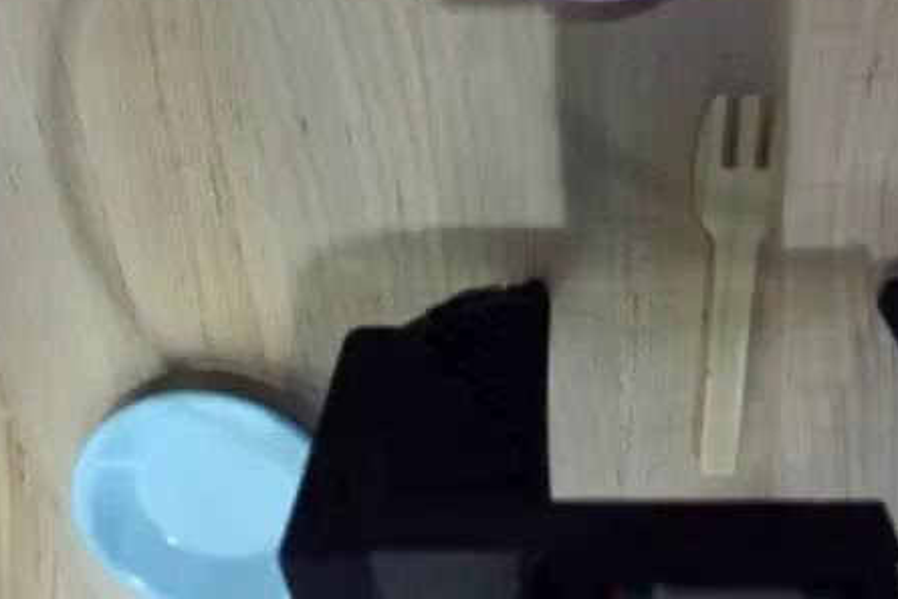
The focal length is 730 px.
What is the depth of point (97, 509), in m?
0.218
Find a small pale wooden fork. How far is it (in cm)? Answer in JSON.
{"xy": [731, 277], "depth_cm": 20.4}
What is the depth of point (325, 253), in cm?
20.4
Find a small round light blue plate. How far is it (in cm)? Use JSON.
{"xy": [182, 489], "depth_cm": 22.3}
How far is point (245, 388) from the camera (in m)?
0.217
